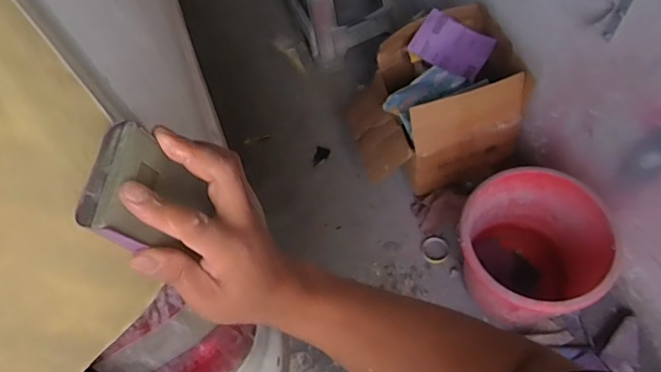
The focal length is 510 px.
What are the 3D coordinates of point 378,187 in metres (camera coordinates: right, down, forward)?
(0.156, 0.006, 1.637)

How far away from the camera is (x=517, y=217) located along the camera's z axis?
1498 millimetres

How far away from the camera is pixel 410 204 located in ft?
5.288

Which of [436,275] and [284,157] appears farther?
[284,157]

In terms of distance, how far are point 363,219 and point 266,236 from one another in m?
1.264

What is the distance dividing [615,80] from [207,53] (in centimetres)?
126.9

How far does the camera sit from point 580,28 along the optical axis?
46.00 inches

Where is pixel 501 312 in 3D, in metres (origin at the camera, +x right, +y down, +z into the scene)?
(0.445, 0.330, 1.320)

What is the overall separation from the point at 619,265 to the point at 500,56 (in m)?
0.668

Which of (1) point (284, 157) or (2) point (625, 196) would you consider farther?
(1) point (284, 157)

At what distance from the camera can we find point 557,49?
1.262m

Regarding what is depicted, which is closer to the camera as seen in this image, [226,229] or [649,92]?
[226,229]

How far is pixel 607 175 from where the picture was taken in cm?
127.4

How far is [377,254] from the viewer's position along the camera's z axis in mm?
1571

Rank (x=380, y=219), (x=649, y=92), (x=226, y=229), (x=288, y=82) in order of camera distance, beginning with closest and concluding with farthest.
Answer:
1. (x=226, y=229)
2. (x=649, y=92)
3. (x=380, y=219)
4. (x=288, y=82)

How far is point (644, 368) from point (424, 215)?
2.303 feet

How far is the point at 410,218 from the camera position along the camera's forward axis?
1.594 m

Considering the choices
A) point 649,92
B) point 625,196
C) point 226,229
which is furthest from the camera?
point 625,196

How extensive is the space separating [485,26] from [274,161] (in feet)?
2.618

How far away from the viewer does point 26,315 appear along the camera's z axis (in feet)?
0.996

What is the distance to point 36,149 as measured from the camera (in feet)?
0.889

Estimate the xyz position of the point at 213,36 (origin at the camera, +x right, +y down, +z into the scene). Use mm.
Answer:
(-416, -530, 1807)

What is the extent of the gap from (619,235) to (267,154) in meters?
1.083
